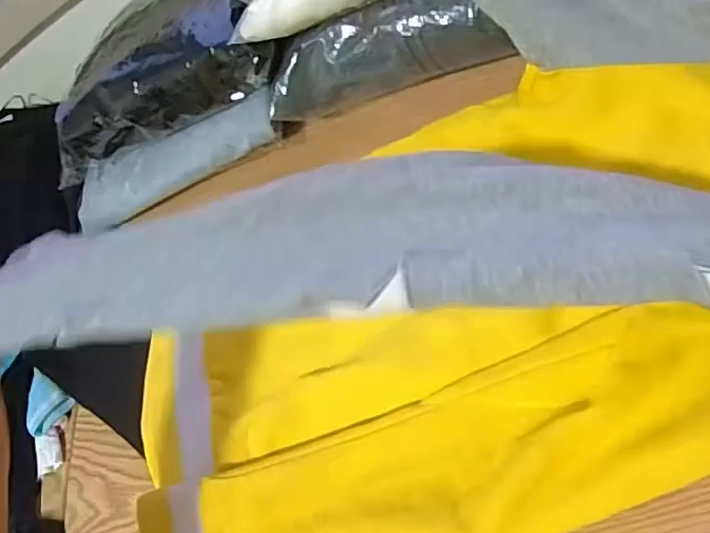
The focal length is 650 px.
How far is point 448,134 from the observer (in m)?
0.453

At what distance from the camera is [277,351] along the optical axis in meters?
0.441

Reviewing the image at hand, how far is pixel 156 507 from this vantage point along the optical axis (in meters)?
0.394

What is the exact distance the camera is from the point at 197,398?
447 mm

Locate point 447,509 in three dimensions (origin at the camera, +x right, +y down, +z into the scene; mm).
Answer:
(45, 122, 309)

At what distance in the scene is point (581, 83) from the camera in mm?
424

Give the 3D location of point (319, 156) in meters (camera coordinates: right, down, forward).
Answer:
(-0.034, -0.096, 0.570)

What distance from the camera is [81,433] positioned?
535 millimetres

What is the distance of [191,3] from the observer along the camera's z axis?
0.551m

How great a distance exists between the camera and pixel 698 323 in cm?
29.5

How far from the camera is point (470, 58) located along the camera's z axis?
19.22 inches
